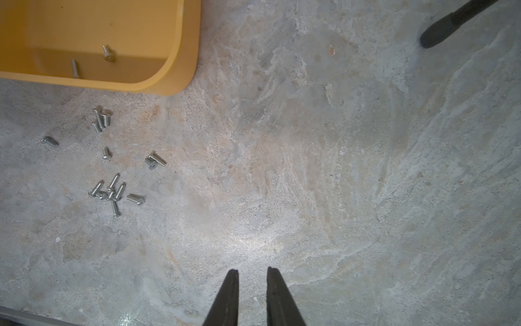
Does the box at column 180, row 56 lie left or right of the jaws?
Left
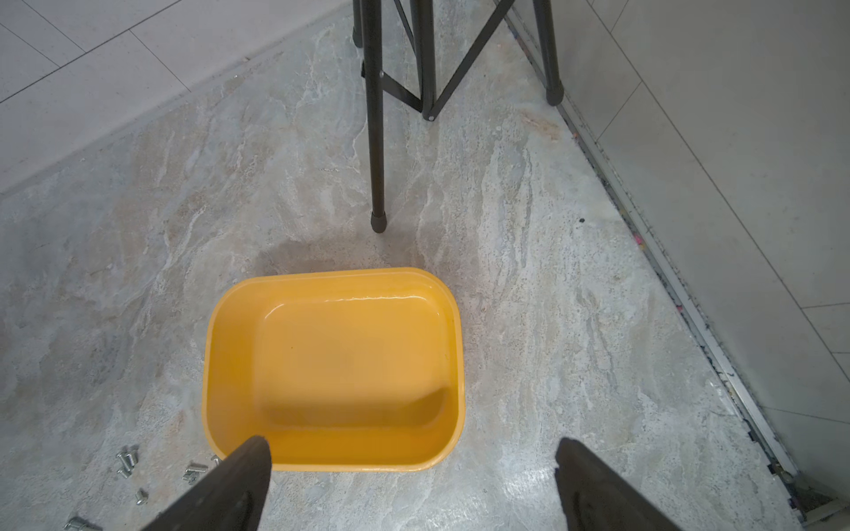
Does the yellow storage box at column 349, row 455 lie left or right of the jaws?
Left
